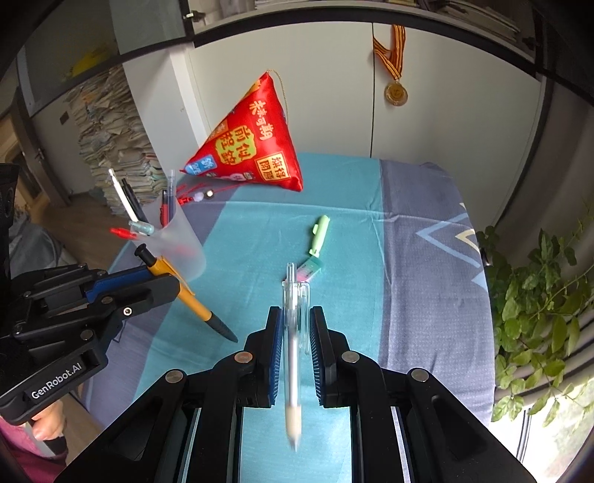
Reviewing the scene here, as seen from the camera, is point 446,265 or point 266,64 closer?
point 446,265

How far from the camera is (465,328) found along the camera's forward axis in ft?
0.651

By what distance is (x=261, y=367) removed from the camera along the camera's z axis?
0.245 feet

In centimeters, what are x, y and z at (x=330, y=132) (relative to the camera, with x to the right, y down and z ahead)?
(10.2, -35.2, 59.0)

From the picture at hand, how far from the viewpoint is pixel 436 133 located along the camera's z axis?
48.6cm

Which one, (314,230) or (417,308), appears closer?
(417,308)

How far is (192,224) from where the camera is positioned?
1.160 feet

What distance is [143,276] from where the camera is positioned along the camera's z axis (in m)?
0.121

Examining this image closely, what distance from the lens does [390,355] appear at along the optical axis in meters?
0.199

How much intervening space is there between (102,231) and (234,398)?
1.879m

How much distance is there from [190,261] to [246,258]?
74 mm

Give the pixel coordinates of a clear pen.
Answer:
(295, 334)

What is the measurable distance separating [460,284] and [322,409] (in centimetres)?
21.9

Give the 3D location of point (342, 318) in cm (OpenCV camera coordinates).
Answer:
(5.0, 6.8, 23.2)

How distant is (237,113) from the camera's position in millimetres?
304

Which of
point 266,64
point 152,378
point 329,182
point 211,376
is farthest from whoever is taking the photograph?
point 266,64

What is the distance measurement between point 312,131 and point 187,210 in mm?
435

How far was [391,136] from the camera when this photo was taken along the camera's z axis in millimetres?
545
